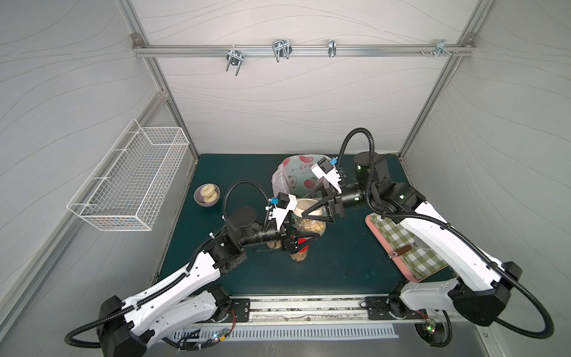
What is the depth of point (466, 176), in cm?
83.0
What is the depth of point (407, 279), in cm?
81.6
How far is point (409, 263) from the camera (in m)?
0.850
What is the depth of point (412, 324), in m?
0.730
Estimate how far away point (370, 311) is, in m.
0.750
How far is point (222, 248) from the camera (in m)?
0.528
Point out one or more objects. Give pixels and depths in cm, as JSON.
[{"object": "white vent strip", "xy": [340, 331], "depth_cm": 71.4}, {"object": "grey bowl with buns", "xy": [206, 195], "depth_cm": 98.3}, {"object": "aluminium base rail", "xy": [280, 310], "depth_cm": 76.4}]
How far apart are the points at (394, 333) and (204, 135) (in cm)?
117.3
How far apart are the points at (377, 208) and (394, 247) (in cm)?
51.4
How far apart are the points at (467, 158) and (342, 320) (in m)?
0.751
